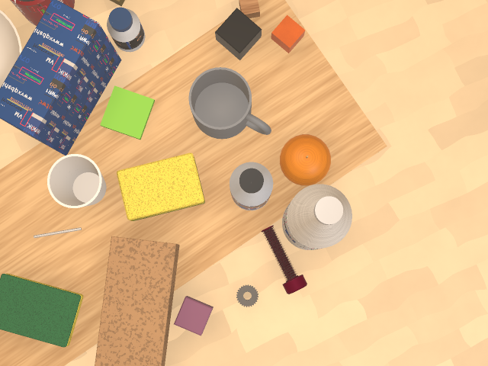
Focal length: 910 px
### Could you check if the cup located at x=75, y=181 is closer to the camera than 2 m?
yes

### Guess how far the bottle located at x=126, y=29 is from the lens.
around 1.19 m

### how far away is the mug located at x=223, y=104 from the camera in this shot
around 1.27 m

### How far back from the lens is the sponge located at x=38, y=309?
around 1.22 m

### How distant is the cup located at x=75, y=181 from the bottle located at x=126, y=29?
around 0.23 m

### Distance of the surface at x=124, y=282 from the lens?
around 1.19 m

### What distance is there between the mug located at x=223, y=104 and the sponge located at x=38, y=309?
around 0.38 m

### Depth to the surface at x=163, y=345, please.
around 1.18 m

